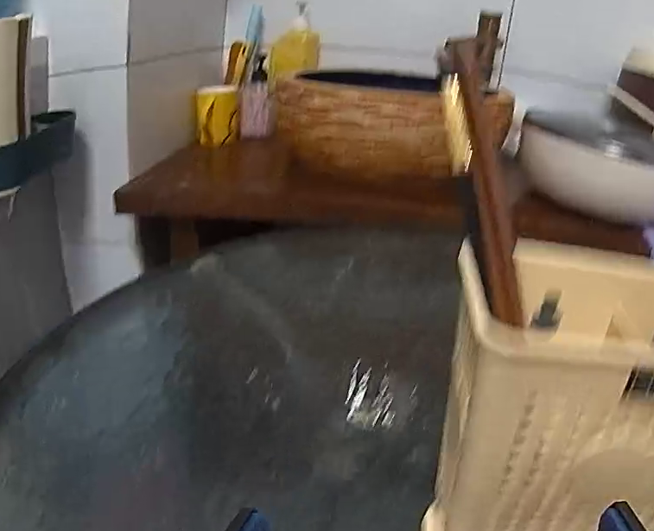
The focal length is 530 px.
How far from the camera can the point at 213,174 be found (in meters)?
0.820

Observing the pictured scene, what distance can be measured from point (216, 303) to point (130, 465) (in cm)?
19.2

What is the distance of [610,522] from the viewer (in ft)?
0.285

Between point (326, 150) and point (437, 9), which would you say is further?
point (437, 9)

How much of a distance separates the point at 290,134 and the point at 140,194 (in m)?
0.239

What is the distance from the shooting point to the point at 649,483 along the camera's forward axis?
15.8 cm

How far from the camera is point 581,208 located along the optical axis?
0.703m

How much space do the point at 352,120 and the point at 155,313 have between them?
390 mm

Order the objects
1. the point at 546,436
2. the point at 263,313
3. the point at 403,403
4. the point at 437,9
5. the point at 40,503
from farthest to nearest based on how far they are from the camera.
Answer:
the point at 437,9 > the point at 263,313 > the point at 403,403 > the point at 40,503 > the point at 546,436

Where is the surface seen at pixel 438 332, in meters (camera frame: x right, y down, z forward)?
(0.091, 0.055, 0.426)

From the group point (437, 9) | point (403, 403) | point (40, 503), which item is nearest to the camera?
point (40, 503)

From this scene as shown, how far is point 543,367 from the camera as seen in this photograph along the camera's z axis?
0.141 m

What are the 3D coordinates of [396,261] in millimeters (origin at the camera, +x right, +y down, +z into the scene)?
(72, -5, 549)

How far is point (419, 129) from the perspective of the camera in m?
0.691

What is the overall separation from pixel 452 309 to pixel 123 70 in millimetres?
625

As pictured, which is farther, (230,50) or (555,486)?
(230,50)

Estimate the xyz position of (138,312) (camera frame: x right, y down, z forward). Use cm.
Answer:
(-16.7, 3.5, 44.7)

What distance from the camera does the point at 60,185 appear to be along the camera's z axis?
84.0cm

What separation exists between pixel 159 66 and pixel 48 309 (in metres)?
0.455

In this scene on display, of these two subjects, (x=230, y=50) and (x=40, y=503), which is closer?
(x=40, y=503)

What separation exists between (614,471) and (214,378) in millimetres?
281

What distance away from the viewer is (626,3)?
0.899 meters

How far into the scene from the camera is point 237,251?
561 millimetres
